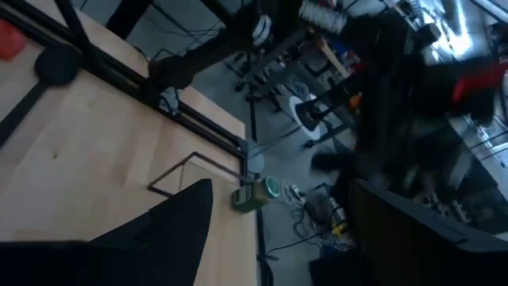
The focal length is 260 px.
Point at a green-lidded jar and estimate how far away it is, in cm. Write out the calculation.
Pixel: (252, 195)
Opposite edges: (232, 206), (278, 183)
Size in pixels = sqrt((278 - 232)^2 + (206 - 183)^2) = 51 px
Actual size: about 10.9 cm
Depth = focal length * actual size / size in pixels = 260 * 10.9 / 51 = 55.6 cm
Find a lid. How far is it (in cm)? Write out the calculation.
Pixel: (271, 183)
Opposite edges: (267, 176), (276, 197)
Size in pixels = sqrt((276 - 267)^2 + (197 - 176)^2) = 23 px
Actual size: about 4.4 cm
Depth = focal length * actual size / size in pixels = 260 * 4.4 / 23 = 49.7 cm
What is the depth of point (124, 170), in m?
0.568
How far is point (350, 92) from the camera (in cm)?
177.7
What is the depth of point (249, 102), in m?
2.819
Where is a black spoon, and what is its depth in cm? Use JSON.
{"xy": [57, 67], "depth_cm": 53.7}
